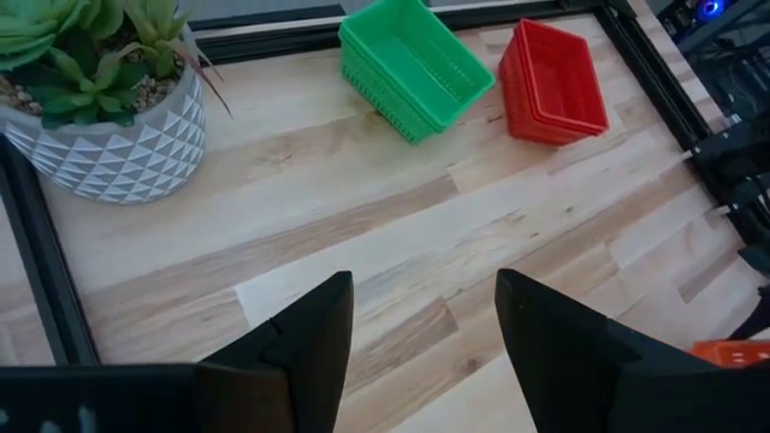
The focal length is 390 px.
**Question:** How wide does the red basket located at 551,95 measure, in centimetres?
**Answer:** 12.8 centimetres

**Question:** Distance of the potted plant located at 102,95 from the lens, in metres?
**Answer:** 0.232 metres

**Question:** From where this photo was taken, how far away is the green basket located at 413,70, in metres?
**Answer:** 0.493 metres

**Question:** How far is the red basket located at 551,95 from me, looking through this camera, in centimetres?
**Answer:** 56.9 centimetres

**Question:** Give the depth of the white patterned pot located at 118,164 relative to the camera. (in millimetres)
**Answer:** 270 millimetres

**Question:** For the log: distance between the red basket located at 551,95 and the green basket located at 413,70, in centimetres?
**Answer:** 22.2 centimetres

